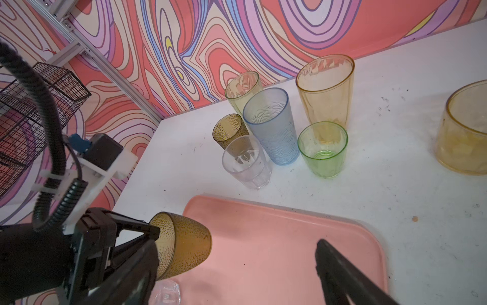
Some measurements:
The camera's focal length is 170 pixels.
| the dimpled olive-brown tumbler seen at column 183, row 243 distance from viewpoint | 21.3 cm |
| the pink tray seen at column 257, row 268 offset from the jaw tips along pointing direction | 11.2 cm |
| TCP centering move for the pink tray seen at column 257, row 268 | Right by 4.4 cm, down by 20.7 cm |
| sideways move to the dimpled olive-brown tumbler seen at column 183, row 243 | Left by 6.0 cm |
